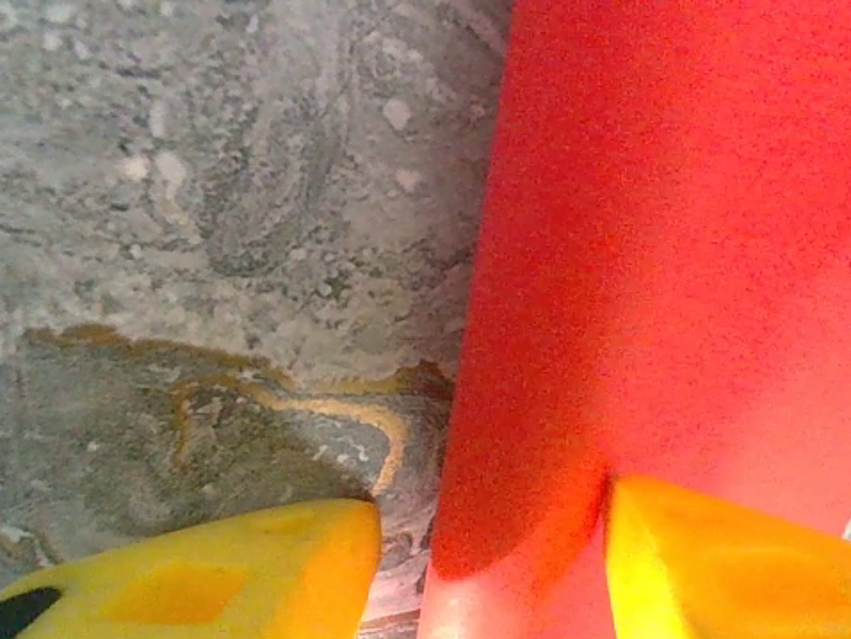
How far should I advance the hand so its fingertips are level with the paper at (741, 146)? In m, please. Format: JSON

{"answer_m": 0.009}

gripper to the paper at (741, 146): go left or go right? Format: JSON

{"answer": "right"}

